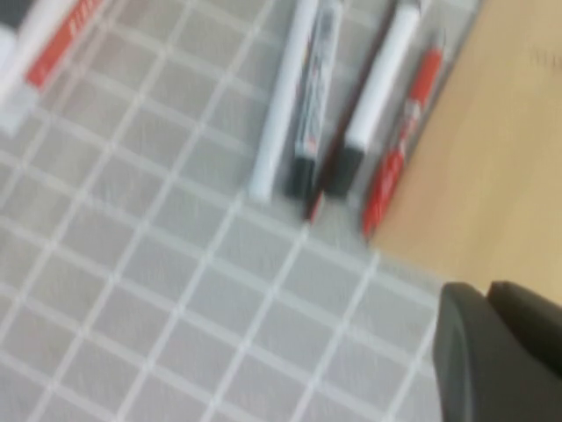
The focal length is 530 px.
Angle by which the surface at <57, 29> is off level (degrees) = 82
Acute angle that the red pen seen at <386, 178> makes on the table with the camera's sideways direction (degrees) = 68
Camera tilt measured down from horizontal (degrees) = 80
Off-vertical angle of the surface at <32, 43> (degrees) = 28
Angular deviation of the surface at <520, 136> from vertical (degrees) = 87
